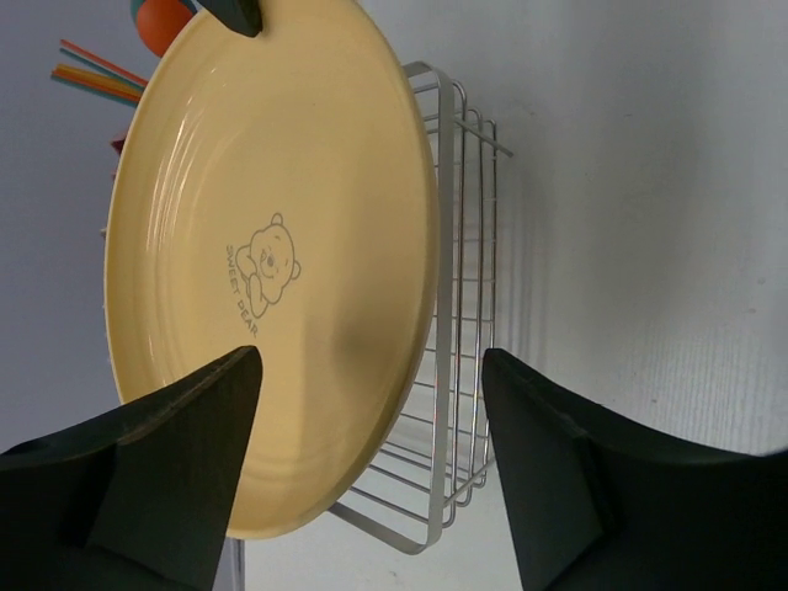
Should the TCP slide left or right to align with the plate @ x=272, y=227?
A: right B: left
B
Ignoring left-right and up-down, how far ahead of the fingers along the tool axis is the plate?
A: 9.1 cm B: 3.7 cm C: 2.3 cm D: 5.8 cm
D
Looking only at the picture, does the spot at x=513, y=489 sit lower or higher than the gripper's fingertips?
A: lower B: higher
A
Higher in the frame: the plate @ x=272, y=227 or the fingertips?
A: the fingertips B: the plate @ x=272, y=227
B
